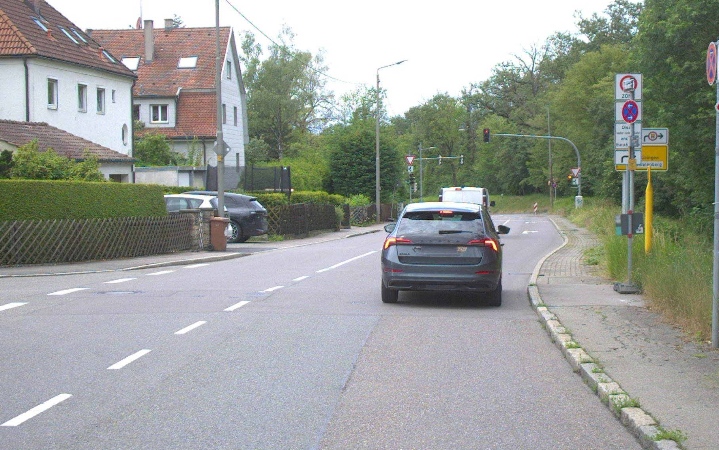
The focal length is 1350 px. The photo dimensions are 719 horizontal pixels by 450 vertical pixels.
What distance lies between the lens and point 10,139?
130ft

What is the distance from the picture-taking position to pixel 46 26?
5527cm

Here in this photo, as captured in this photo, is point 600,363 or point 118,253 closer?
point 600,363

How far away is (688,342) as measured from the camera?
13911 mm

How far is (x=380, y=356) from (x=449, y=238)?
527cm

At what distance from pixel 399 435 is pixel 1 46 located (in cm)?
4602

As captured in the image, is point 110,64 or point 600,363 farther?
point 110,64

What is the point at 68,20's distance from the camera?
6090cm

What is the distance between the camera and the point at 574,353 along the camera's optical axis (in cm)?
1354

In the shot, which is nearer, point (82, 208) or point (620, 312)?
point (620, 312)

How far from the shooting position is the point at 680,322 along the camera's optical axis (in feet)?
51.8

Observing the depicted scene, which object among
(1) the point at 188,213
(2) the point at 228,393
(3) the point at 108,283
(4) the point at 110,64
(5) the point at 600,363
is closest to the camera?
(2) the point at 228,393

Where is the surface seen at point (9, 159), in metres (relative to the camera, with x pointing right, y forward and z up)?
(-9.30, 35.85, 1.72)

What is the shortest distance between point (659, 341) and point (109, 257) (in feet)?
60.7

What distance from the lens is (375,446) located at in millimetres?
8406

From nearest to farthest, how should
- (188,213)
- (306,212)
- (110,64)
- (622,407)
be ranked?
(622,407)
(188,213)
(306,212)
(110,64)

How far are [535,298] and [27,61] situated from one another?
35281 mm

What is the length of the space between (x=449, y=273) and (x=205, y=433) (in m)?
9.69

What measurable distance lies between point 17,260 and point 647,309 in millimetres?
14966

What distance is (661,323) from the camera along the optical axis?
52.4ft

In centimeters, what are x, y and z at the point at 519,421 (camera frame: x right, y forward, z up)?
(112, 954, -137)

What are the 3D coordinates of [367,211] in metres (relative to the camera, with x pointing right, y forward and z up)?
(0.43, 71.26, 0.70)

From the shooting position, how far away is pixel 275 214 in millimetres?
45098
